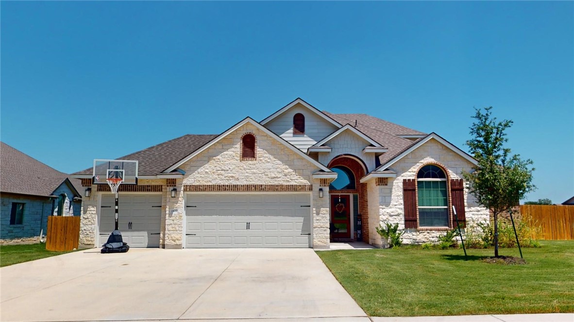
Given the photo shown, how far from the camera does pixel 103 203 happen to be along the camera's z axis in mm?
15914

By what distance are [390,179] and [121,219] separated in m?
11.8

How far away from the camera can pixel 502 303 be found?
6.28 metres

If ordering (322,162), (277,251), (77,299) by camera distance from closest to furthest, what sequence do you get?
1. (77,299)
2. (277,251)
3. (322,162)

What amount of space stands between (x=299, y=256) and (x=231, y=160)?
17.3 feet

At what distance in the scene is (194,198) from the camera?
615 inches

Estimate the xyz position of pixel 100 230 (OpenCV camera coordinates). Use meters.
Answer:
(-8.16, 3.02, 15.78)

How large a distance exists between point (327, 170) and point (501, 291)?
8.86 meters

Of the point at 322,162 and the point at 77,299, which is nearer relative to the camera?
the point at 77,299

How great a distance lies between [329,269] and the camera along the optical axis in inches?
394

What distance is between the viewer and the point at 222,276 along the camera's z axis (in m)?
9.21

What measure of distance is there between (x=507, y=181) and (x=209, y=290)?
9.31 metres

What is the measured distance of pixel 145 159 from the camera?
667 inches

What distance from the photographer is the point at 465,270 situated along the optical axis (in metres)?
9.50

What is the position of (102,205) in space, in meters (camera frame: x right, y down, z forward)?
(-8.12, 1.95, 15.88)

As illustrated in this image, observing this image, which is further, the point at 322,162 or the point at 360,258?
the point at 322,162

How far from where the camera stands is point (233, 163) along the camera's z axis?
15.6m

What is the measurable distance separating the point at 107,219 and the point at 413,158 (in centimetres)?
1362

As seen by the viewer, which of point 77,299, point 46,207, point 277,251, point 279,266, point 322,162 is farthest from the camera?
point 46,207

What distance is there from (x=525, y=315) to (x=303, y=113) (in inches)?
571

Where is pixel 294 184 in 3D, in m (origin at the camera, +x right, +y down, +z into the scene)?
(0.32, 0.99, 15.48)

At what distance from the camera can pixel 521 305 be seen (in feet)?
20.1

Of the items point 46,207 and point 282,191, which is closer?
point 282,191
